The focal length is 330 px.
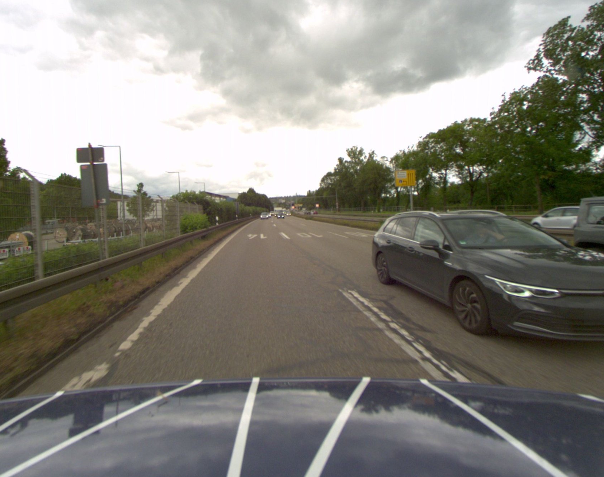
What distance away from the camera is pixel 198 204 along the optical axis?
71.8ft

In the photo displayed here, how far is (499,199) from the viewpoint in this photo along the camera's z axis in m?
52.2

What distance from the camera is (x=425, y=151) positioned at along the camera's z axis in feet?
187

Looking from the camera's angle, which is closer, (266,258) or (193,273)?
(193,273)

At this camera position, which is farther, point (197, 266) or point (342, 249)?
point (342, 249)

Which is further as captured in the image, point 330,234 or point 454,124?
point 454,124

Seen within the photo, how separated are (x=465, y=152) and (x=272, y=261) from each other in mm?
48816

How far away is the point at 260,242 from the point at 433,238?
10751 mm

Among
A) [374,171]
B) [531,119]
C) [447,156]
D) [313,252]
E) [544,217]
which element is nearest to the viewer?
[544,217]

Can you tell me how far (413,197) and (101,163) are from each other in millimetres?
73693

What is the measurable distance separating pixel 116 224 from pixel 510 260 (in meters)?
8.53

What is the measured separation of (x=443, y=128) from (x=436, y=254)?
58387 mm

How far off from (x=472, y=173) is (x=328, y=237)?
41147 millimetres

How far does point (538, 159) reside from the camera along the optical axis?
3142 centimetres

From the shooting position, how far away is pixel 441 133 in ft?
170

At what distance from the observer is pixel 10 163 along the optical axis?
11.1 m

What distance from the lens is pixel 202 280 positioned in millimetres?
7895

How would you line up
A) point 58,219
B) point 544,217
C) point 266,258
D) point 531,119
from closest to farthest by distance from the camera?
point 58,219 < point 544,217 < point 266,258 < point 531,119

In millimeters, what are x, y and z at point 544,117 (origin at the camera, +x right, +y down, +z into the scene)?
(19444, -9992, 29096)

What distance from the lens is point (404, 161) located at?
61.2 metres

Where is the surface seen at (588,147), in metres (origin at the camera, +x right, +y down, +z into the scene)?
(27.24, -8.92, 35.29)

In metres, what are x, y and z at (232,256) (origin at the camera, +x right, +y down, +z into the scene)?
(-2.66, 0.69, 12.04)

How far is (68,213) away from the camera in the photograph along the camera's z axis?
5.99 meters
